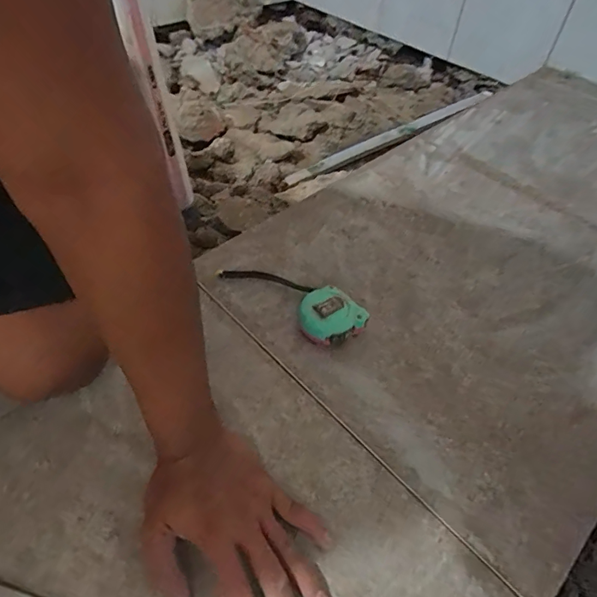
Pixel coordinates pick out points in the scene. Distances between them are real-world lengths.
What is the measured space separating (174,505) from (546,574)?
0.30 m

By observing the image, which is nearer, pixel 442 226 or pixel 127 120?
pixel 127 120

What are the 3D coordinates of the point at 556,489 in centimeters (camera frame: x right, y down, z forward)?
(23.6, 17.5, 39.7)

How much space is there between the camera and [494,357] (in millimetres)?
482

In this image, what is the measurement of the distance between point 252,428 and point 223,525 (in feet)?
0.33

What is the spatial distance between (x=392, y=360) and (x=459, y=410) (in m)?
0.08

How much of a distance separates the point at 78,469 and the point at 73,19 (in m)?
0.36

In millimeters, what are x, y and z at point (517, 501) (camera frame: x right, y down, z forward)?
(197, 182, 389)

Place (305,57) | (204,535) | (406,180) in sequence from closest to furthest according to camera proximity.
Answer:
(204,535) → (406,180) → (305,57)

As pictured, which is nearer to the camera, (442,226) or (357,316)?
(357,316)

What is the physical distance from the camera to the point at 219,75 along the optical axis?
1296 mm

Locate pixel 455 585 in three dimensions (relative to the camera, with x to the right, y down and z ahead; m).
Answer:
(0.125, 0.228, 0.344)

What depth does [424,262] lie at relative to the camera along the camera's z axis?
575mm

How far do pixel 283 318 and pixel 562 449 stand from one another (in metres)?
0.32

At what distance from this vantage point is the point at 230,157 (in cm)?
94.6

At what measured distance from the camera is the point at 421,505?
382mm

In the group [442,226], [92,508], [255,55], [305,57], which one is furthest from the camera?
[305,57]

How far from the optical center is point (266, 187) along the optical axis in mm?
907

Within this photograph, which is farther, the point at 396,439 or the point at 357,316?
the point at 357,316

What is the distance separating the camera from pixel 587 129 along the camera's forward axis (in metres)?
0.80

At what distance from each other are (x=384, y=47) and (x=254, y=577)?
1469 mm

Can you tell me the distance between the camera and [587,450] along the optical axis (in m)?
0.42

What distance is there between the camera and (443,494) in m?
0.39
